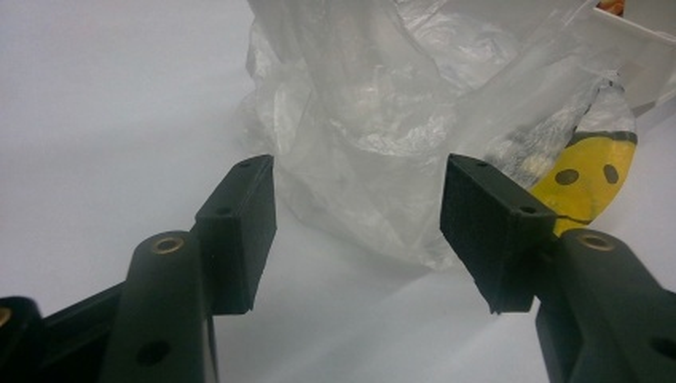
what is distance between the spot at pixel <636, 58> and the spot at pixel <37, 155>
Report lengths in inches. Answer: 17.9 inches.
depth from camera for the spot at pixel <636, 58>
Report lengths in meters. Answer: 0.305 meters.
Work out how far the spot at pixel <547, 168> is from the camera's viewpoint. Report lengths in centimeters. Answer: 14.8 centimeters.
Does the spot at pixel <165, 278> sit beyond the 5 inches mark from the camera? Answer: No.
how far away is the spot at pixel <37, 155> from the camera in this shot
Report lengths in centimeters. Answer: 18.5 centimeters.
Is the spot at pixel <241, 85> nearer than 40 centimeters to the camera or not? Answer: Yes.
